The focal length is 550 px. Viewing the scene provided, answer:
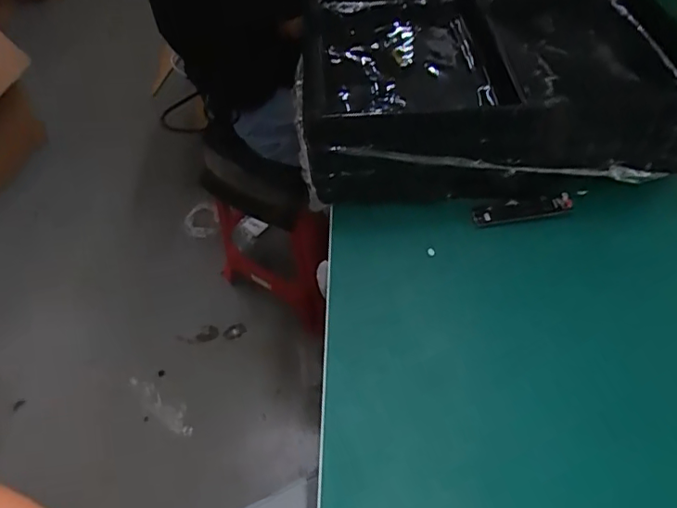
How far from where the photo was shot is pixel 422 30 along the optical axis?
62.2 centimetres

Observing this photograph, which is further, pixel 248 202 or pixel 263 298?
pixel 263 298

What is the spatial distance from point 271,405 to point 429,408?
80.5 centimetres

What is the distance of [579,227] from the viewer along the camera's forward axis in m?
0.497

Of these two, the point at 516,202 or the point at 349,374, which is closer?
the point at 349,374

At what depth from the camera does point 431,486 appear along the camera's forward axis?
1.269 ft

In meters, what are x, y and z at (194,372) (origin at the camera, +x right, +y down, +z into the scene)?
(-0.325, 0.267, 1.233)

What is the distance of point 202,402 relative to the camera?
3.948 feet

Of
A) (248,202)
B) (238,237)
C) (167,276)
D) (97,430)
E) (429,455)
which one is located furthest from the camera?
(167,276)

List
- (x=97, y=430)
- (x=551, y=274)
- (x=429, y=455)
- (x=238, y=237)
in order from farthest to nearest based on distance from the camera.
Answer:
(x=238, y=237)
(x=97, y=430)
(x=551, y=274)
(x=429, y=455)

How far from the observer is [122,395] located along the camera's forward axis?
1.181 m

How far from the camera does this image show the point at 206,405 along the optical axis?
1.200 meters

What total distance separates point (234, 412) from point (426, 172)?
2.814 feet

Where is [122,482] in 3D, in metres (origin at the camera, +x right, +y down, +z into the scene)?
(-0.469, 0.497, 1.189)

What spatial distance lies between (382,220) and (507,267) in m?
0.119

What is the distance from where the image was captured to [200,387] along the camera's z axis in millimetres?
1222

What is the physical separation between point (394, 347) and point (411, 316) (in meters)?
0.030

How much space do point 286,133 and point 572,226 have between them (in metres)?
0.520

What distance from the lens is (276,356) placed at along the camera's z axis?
119.4 cm

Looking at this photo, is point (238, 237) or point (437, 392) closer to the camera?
point (437, 392)

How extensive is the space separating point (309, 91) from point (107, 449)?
0.973 m

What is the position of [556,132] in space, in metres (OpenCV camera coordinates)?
(0.191, -0.107, 0.479)

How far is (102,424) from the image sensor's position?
1.156 m
